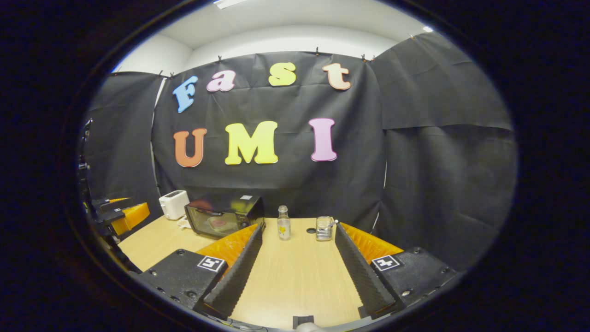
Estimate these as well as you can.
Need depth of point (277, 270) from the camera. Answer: 40.7 centimeters
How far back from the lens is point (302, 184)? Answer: 92.0 centimeters
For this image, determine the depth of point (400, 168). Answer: 70.3 centimeters
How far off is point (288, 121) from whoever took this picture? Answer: 89.1 centimeters
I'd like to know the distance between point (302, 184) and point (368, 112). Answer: 70.5 centimeters
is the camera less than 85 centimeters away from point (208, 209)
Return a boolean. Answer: true
